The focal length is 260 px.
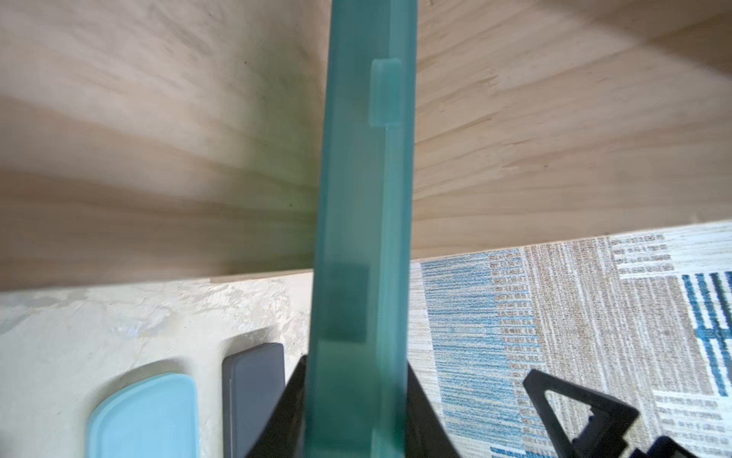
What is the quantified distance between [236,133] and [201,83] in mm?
16

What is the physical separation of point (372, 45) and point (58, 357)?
0.928 ft

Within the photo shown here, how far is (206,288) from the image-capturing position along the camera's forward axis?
10.97 inches

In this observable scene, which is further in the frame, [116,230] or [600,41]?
[600,41]

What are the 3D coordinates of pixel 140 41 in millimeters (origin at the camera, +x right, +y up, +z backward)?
(-56, 45, -67)

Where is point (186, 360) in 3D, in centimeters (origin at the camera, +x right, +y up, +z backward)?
(-16.4, -12.6, -25.1)

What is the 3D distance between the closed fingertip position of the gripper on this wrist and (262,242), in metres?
0.06

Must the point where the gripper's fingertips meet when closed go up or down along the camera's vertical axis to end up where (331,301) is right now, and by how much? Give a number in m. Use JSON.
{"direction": "up", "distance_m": 0.031}

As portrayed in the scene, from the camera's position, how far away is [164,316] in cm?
24.2

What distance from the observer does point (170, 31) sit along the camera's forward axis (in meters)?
0.07

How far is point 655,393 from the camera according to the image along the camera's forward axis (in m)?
0.40

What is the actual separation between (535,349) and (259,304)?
1.670 feet

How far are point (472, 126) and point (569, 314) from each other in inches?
19.41

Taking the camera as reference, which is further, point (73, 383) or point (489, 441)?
point (489, 441)

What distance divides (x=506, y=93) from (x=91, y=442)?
35.9cm

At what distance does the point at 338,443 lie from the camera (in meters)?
0.06

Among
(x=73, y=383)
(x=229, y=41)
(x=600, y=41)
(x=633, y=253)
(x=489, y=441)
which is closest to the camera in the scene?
(x=229, y=41)

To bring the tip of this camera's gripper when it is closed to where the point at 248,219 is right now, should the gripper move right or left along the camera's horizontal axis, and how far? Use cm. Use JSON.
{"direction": "left", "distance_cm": 3.8}

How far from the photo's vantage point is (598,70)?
0.398ft

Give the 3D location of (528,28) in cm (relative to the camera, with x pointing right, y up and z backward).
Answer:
(9.5, 9.9, -13.9)

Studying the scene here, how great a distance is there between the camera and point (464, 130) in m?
0.15

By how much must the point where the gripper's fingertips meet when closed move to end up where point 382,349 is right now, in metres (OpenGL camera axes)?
(0.007, 0.020, 0.031)

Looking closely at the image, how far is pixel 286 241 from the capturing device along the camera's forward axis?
105 millimetres

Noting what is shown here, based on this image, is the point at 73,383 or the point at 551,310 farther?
the point at 551,310

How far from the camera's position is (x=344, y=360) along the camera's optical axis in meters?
0.07

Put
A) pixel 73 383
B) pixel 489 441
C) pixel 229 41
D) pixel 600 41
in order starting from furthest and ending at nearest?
pixel 489 441 → pixel 73 383 → pixel 600 41 → pixel 229 41

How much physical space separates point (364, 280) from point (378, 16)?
7.2 centimetres
